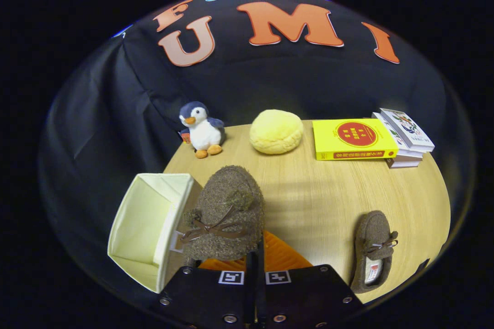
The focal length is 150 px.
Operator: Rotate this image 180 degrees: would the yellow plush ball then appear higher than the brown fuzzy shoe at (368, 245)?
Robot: no
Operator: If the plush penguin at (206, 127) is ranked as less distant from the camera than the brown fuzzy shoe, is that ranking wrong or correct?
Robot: wrong
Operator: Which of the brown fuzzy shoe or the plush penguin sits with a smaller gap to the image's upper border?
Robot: the plush penguin
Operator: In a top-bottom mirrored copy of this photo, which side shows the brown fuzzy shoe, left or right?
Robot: right
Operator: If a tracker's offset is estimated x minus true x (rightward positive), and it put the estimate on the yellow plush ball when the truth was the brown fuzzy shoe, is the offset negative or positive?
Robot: negative
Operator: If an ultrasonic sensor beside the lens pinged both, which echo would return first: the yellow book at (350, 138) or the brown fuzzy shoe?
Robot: the brown fuzzy shoe
